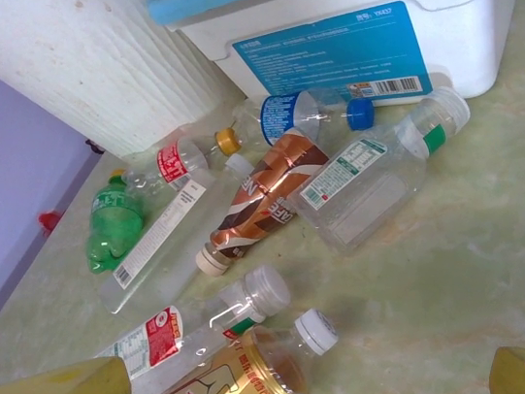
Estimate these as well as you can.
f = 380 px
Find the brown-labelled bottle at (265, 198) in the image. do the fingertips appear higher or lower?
lower
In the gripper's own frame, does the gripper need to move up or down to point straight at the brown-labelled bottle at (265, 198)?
down
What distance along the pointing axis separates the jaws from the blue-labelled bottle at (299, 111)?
~32.4 cm
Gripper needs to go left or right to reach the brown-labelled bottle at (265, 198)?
left
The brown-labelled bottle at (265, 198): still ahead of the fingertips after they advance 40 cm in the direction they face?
no
